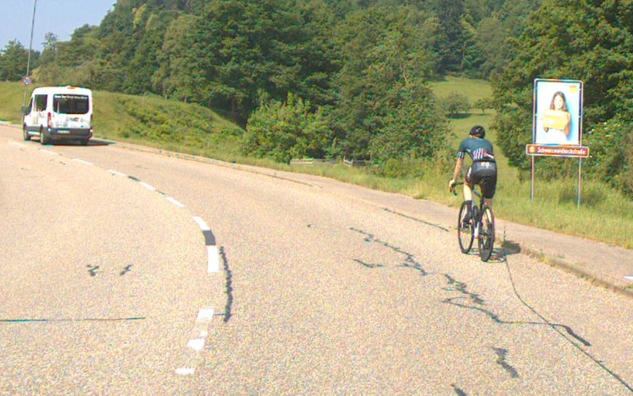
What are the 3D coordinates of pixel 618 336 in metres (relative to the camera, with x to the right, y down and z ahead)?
(2.40, 1.06, 9.72)

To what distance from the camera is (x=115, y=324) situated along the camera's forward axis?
1066 centimetres

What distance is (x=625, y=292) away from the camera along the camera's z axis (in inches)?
480

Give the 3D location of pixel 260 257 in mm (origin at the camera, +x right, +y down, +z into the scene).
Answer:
(-717, 732, 16192)

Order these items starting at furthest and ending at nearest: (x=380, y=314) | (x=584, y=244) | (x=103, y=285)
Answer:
(x=584, y=244) → (x=103, y=285) → (x=380, y=314)

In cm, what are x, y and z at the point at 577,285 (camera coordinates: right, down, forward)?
(280, 90, 1312)

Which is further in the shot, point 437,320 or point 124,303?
point 124,303

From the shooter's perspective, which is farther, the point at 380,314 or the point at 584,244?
the point at 584,244

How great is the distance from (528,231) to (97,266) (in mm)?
7862

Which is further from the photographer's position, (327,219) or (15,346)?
(327,219)

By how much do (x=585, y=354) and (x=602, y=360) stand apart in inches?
12.4

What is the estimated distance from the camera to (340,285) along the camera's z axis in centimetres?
1311

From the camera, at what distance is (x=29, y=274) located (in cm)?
1432

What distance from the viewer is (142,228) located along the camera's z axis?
69.1ft

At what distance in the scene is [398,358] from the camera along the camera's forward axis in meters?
8.78

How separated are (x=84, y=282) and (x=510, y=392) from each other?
7.05m

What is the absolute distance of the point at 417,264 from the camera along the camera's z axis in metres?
15.2

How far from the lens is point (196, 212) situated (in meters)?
24.6

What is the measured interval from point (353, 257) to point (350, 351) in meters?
6.94

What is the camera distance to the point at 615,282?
12.6m

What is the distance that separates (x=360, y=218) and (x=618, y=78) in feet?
176

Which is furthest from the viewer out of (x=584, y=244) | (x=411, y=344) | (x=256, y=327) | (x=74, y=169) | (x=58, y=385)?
(x=74, y=169)

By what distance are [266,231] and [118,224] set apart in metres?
3.26
